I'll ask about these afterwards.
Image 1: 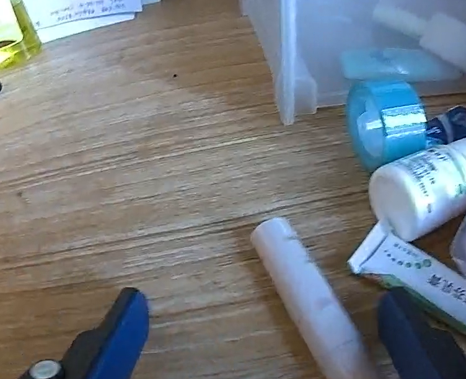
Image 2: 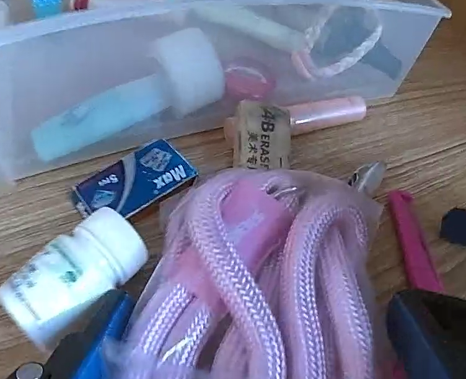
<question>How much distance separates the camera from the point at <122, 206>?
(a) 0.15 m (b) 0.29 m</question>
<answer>a</answer>
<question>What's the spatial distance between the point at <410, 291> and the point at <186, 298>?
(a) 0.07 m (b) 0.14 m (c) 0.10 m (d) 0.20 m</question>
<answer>a</answer>
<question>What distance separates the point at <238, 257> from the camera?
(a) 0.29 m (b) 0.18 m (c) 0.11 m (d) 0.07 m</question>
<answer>c</answer>
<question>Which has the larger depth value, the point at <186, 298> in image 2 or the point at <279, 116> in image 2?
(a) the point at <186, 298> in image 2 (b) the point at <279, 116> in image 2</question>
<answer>b</answer>
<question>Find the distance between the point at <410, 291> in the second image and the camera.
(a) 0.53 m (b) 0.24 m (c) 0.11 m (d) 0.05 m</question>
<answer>c</answer>
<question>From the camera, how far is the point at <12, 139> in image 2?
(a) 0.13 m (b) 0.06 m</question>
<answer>a</answer>
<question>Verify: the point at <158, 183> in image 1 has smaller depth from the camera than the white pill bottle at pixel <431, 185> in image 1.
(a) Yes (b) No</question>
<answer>b</answer>
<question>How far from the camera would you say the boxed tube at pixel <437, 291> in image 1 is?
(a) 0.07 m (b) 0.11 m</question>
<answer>b</answer>
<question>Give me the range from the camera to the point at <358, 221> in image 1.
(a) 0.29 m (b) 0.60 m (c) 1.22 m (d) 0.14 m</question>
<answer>d</answer>
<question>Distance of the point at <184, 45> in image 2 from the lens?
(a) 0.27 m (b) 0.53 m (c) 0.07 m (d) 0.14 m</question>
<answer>d</answer>
